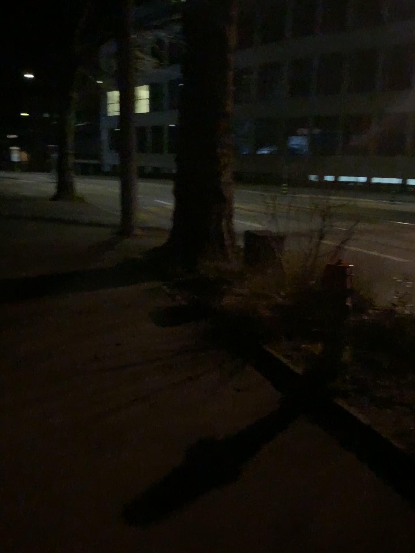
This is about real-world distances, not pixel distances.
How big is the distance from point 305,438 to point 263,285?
2.06 meters

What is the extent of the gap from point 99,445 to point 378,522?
56.1 inches

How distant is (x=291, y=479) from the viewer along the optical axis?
7.39 feet

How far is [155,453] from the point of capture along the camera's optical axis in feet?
7.99

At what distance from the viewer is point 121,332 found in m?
4.19

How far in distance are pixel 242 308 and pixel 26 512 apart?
2.72 m

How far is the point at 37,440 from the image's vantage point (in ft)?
8.28

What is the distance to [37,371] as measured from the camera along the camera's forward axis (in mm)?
3385

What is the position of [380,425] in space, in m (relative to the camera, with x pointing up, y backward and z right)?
(-0.88, -2.61, 0.98)

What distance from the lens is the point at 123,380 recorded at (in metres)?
3.29

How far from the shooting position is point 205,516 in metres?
2.01

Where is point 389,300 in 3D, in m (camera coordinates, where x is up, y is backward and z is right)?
(-0.28, -4.26, 1.69)

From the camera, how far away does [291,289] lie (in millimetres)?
4402

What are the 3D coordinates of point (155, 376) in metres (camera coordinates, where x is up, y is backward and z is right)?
(-0.77, -3.37, -0.37)

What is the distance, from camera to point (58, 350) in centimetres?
378
